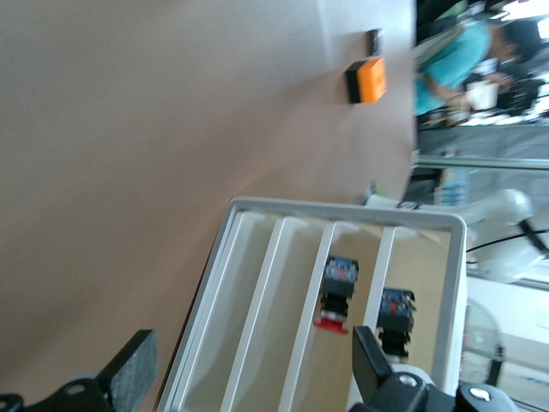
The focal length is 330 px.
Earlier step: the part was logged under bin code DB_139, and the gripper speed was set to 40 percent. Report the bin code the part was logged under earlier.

DB_139

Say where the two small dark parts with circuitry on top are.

They are inside separate compartments of the divided container.

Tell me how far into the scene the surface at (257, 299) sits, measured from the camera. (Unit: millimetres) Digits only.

384

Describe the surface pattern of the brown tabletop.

Plain and smooth, with soft reflections

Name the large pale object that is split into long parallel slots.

A compartment tray

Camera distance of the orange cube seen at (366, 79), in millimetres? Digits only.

718

